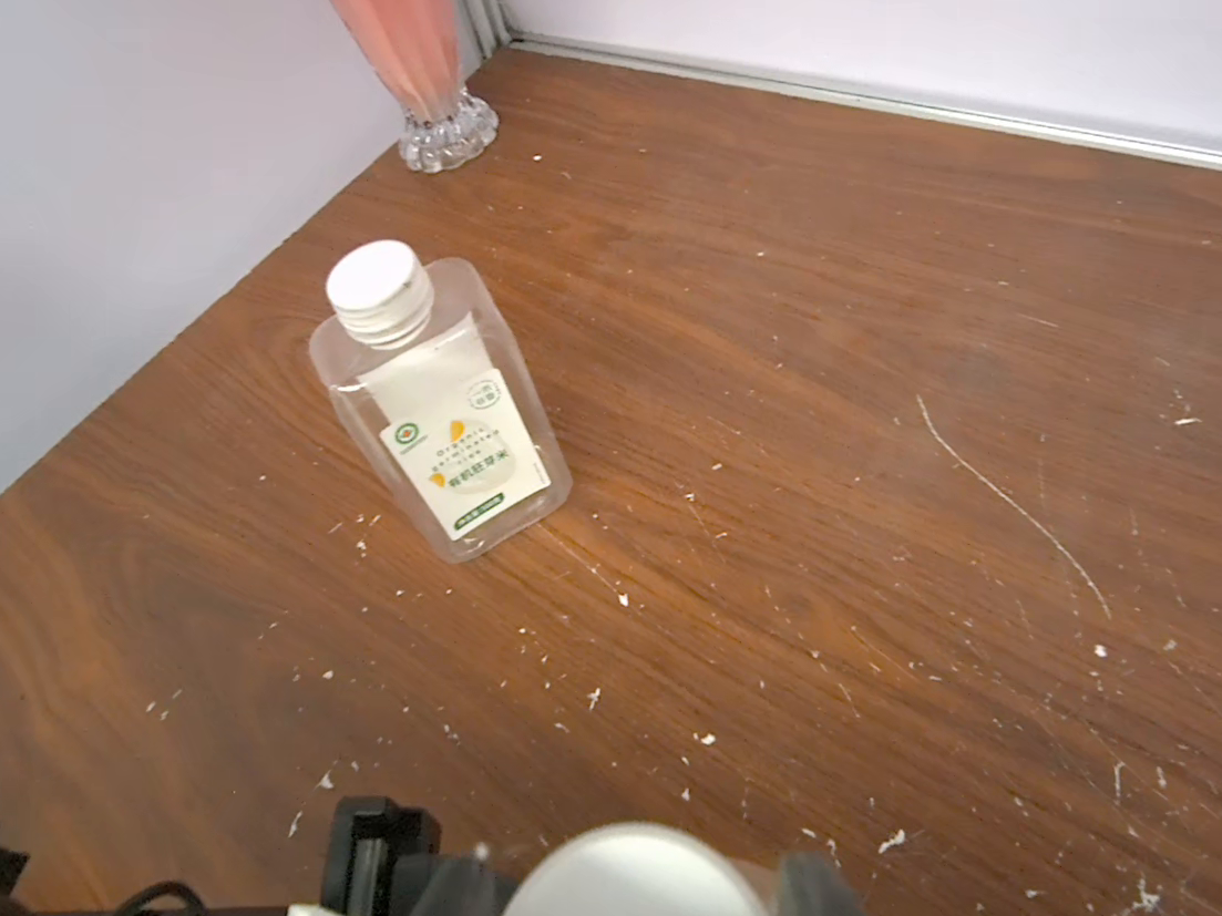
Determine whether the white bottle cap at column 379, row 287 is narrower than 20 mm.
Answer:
Nope
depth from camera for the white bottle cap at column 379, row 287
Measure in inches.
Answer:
Close to 12.0 in.
